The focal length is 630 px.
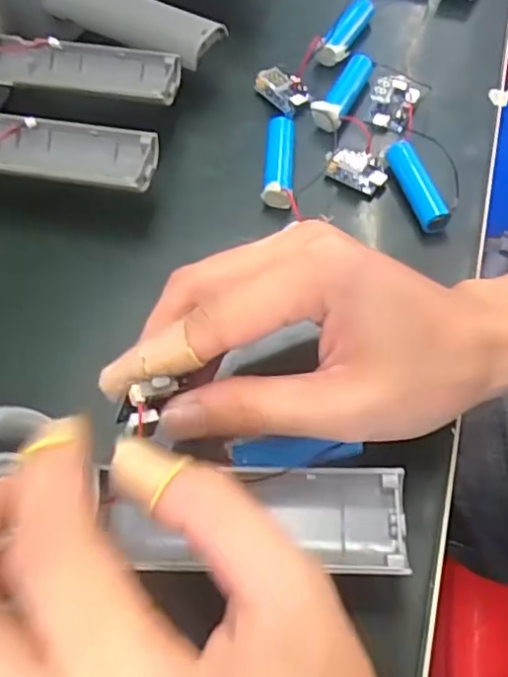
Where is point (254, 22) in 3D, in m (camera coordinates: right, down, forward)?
(0.001, -0.206, 0.404)

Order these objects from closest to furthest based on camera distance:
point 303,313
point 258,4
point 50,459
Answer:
point 50,459 < point 303,313 < point 258,4

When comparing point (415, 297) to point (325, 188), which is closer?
point (415, 297)

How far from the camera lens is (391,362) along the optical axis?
0.200 meters

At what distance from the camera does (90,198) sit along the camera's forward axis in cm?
31.5

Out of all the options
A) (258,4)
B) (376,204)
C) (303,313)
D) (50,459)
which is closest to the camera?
(50,459)

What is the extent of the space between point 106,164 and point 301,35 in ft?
0.607

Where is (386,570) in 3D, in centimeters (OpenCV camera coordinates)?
(4.3, 7.5, 20.4)

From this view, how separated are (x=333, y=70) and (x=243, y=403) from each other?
0.782 feet

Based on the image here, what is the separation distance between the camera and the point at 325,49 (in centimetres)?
34.8

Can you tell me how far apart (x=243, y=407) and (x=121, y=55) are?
9.02 inches

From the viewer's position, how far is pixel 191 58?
0.337 metres

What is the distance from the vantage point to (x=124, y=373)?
20.5 cm

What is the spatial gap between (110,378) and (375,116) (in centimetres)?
21.3

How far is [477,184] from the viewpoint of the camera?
0.313 m

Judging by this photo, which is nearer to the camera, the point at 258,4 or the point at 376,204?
the point at 376,204

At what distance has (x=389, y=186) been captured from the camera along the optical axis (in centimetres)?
31.7

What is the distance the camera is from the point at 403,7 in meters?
0.390

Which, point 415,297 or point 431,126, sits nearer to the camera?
point 415,297

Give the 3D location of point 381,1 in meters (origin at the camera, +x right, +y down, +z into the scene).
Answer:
(0.082, -0.216, 0.392)

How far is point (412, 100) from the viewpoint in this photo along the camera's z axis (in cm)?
33.4

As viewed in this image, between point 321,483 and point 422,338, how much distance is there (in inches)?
2.44

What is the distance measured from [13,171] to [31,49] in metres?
0.089
